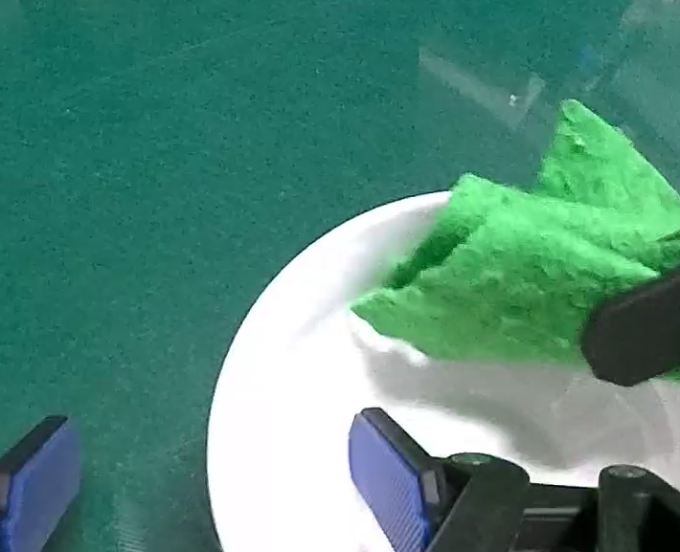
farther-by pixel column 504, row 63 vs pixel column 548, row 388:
0.095 m
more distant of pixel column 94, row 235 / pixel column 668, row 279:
pixel column 94, row 235
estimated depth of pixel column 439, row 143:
0.243 m
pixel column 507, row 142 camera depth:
0.246 m
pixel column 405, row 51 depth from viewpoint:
0.272 m
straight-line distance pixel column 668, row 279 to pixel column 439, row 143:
0.133 m
